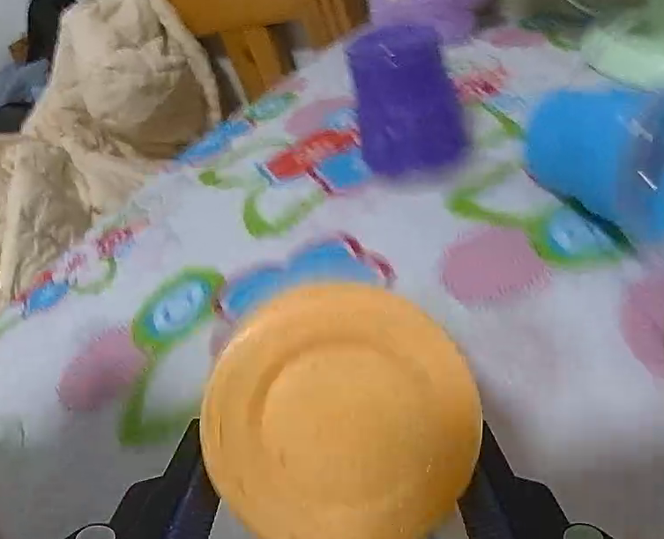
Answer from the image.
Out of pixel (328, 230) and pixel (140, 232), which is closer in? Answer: pixel (328, 230)
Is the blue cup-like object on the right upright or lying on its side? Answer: The blue cup-like object is lying on its side.
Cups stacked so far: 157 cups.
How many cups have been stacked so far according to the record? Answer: According to the record, 157 cups have been stacked so far.
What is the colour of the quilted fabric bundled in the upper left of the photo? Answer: The quilted fabric is beige.
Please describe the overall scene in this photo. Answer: A gripper holds a round, yellow-orange object above a white cloth printed with colourful patterns. Several cup-like objects in purple, blue and other colours rest on the cloth. Bundled beige fabric and a wooden piece of furniture are visible in the background.
